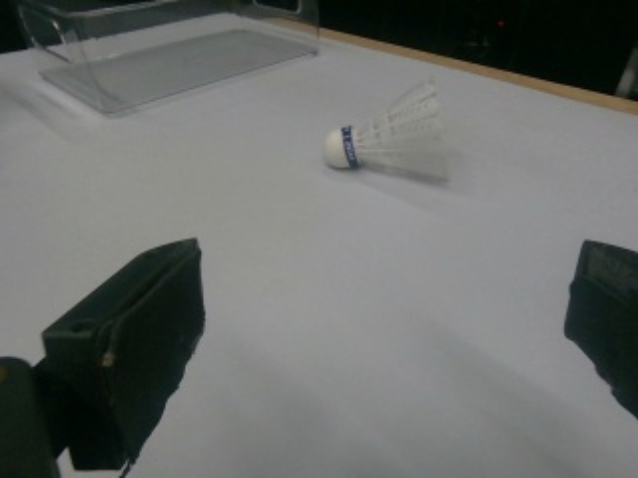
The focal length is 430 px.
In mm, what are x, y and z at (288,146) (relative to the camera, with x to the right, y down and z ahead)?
(-22, -68, 319)

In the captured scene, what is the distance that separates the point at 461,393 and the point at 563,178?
0.187 metres

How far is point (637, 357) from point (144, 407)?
8.1 centimetres

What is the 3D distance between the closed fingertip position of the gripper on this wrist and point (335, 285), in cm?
9.8

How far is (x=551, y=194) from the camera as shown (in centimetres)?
26.3

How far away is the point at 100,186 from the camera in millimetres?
283

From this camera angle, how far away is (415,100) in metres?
0.254

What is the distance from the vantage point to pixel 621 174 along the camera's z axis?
0.279 metres

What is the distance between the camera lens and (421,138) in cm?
24.9

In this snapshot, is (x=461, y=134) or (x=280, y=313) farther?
(x=461, y=134)

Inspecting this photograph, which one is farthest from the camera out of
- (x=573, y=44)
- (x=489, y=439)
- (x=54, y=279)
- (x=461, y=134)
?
(x=573, y=44)

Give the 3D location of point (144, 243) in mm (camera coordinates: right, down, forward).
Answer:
(-93, 3, 237)

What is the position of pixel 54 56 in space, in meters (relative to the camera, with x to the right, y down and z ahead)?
(-0.226, -0.157, 0.380)

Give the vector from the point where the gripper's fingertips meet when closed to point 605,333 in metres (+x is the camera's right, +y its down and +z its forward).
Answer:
(0.038, 0.009, -0.036)

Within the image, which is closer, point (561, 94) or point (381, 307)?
point (381, 307)

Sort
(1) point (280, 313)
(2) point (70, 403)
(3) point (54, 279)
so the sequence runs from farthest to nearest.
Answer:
(3) point (54, 279) → (1) point (280, 313) → (2) point (70, 403)

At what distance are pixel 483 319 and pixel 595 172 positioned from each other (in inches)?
6.62

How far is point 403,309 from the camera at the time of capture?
0.195 m

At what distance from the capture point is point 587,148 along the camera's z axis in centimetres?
30.7

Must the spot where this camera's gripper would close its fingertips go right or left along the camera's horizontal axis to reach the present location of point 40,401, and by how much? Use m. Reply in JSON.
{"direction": "left", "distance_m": 0.051}

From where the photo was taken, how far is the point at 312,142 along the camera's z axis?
32.4 centimetres

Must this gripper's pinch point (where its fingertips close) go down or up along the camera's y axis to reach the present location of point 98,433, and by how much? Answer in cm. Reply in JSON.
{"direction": "down", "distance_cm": 2.0}

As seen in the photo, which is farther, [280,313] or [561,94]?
[561,94]

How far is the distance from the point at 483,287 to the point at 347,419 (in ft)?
0.306

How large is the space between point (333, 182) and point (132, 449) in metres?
0.229

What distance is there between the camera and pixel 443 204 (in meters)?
0.258

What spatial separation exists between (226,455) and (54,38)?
36.1 centimetres
